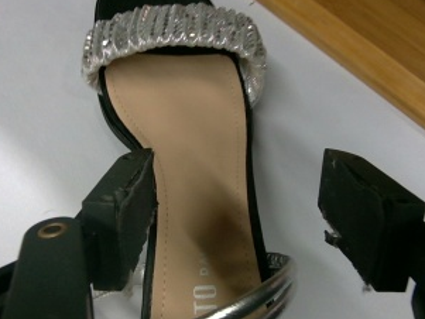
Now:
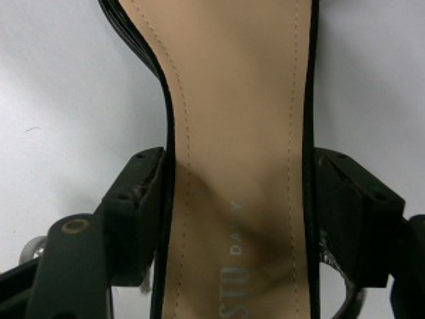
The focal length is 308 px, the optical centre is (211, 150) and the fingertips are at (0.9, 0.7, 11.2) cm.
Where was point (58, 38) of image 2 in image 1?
[75, 145]
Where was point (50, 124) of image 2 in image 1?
[63, 207]
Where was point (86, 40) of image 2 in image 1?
[95, 144]
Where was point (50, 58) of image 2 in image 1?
[68, 159]
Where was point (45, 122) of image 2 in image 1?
[60, 205]
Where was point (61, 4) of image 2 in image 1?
[79, 123]
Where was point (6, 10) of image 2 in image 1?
[40, 129]
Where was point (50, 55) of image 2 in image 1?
[68, 157]
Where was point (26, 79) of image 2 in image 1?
[49, 175]
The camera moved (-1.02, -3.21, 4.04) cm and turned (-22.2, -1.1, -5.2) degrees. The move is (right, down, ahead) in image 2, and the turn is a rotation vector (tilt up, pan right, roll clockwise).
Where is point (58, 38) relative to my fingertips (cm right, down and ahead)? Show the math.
Same point in image 1: (75, 145)
Lens distortion: small
Without the rotation = (75, 145) rotated by (22.2, 1.1, 5.2) degrees = (76, 5)
Shift in y = 5 − 38 = -33 px
Pixels from centre = 5 − 150 = -145 px
Depth = (focal length × move down − pixels from centre × move ahead) / shift = (308 × (-3.21) − (-145) × 4.04) / (-33) = (-988.68 − (-585.8)) / (-33) = -402.88 / (-33) = 12.2 cm
Right of the camera = (x − centre x) × depth / focal length = (58 − 211) × 12.2 / 308 = -6.1 cm
Down from the camera = (y − centre y) × depth / focal length = (38 − 150) × 12.2 / 308 = -4.4 cm
From the fingertips = (right, down, depth) − fingertips = (-6.1, -4.4, 12.2) − (0.9, 0.7, 11.2) = (-7.0, -5.1, 1.0) cm
Would the fingertips close on that exact spot? no
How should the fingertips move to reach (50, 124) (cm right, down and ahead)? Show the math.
Same point in image 1: (63, 207)
Lens distortion: small
Without the rotation = (63, 207) rotated by (22.2, 1.1, 5.2) degrees = (69, 73)
Shift in y = 73 − 124 = -51 px
Pixels from centre = 73 − 150 = -77 px
Depth = (focal length × move down − pixels from centre × move ahead) / shift = (308 × (-3.21) − (-77) × 4.04) / (-51) = (-988.68 − (-311.08)) / (-51) = -677.6 / (-51) = 13.3 cm
Right of the camera = (x − centre x) × depth / focal length = (50 − 211) × 13.3 / 308 = -7.0 cm
Down from the camera = (y − centre y) × depth / focal length = (124 − 150) × 13.3 / 308 = -1.1 cm
From the fingertips = (right, down, depth) − fingertips = (-7.0, -1.1, 13.3) − (0.9, 0.7, 11.2) = (-7.9, -1.8, 2.1) cm
Would the fingertips close on that exact spot? no
